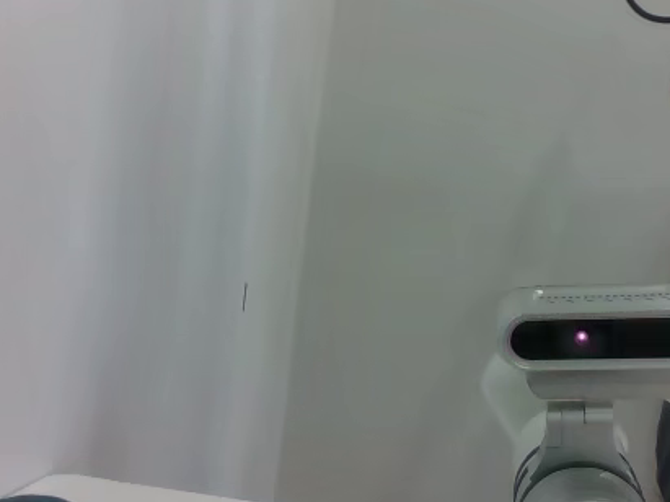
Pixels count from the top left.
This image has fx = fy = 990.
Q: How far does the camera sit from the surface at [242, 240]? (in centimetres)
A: 142.2 cm
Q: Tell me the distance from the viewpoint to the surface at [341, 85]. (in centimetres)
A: 187.0 cm
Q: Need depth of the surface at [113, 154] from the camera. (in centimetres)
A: 96.2 cm
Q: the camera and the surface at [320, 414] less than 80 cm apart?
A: no
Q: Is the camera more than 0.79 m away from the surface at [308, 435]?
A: yes
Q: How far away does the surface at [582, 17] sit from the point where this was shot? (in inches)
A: 72.5 in
